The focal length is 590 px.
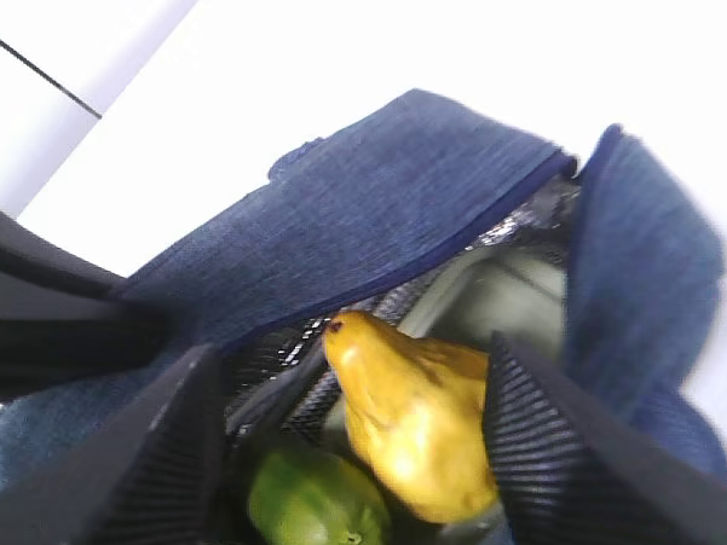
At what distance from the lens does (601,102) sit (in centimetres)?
39.3

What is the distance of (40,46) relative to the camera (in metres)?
0.593

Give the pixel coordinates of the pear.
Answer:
(419,413)

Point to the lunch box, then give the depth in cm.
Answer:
(491,297), 29.3 cm

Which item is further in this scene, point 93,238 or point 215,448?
point 93,238

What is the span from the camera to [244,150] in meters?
0.512

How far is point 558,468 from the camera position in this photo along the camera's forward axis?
8.5 centimetres

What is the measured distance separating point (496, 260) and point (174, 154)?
0.363m

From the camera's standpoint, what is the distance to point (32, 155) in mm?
620

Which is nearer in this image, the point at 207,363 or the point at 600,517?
the point at 600,517

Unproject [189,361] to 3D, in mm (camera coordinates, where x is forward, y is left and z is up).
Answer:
(105, 31, -16)

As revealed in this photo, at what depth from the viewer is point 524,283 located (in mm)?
291

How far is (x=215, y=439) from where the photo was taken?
0.365ft

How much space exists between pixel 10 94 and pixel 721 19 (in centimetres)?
60.9

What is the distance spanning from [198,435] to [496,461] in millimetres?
54

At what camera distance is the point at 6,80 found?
22.53 inches

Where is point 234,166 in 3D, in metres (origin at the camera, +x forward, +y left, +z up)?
(0.510, 0.112, 0.092)

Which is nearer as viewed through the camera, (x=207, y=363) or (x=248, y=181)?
(x=207, y=363)
